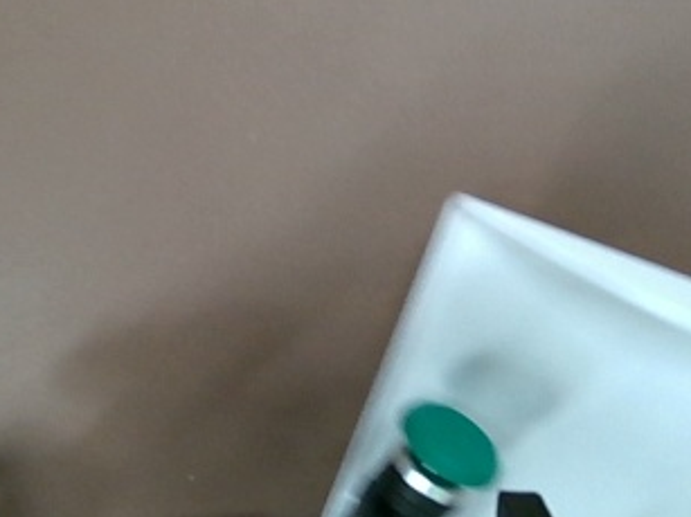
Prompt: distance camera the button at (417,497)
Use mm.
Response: 327 mm

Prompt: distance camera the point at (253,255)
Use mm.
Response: 406 mm

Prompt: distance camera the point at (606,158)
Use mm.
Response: 373 mm

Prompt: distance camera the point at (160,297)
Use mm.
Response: 418 mm

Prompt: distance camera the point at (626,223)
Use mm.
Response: 380 mm

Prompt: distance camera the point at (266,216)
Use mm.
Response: 400 mm

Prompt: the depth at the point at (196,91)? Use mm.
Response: 387 mm

